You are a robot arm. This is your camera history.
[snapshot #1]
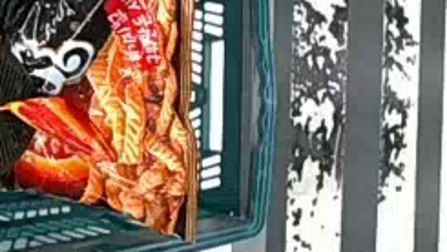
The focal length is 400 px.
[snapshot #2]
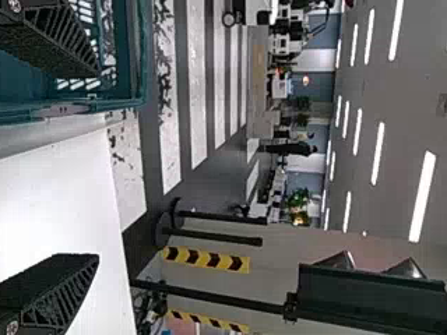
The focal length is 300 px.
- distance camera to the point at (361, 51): 8575 mm
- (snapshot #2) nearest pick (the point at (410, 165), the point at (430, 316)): the point at (430, 316)
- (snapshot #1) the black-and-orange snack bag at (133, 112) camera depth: 215 mm
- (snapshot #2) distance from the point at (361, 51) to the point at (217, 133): 6483 mm
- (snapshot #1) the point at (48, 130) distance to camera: 194 mm
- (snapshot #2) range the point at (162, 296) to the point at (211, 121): 2175 mm
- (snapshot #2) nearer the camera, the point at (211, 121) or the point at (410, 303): the point at (410, 303)
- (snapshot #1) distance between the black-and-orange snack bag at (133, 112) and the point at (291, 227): 1720 mm
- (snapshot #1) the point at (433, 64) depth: 2700 mm
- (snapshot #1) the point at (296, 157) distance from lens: 1842 mm
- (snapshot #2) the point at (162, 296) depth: 2676 mm
